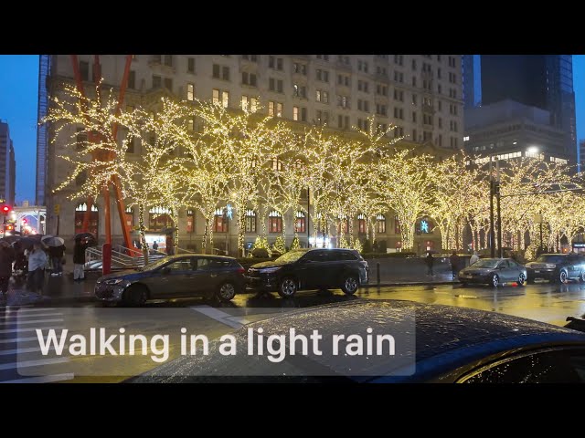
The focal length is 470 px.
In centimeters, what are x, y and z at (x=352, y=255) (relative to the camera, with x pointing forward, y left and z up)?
(1898, -240, -145)

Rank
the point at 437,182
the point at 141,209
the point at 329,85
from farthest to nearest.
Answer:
the point at 329,85, the point at 437,182, the point at 141,209

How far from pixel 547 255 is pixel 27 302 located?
26061 millimetres

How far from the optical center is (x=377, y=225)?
67688 millimetres

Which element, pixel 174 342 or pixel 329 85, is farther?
pixel 329 85

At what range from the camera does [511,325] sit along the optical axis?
2.67 meters

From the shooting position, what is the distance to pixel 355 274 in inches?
727

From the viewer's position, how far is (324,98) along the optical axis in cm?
6312

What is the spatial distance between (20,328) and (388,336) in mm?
10441

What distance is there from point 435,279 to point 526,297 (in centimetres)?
821

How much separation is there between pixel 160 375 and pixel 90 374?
15.2 feet

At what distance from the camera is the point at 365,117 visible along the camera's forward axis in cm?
6681

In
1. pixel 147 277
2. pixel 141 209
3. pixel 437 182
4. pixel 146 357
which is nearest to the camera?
pixel 146 357

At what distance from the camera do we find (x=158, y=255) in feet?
101

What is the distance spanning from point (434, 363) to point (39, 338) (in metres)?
9.44

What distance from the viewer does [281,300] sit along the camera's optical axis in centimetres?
1633

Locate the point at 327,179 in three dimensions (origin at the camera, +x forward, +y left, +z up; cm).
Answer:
(3969, -295, 334)

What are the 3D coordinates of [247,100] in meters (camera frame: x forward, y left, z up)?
(56.16, 5.38, 14.06)

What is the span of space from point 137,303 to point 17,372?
746 centimetres

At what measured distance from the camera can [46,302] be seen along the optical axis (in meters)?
14.6

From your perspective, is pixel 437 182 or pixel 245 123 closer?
pixel 245 123

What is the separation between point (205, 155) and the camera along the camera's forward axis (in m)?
29.8
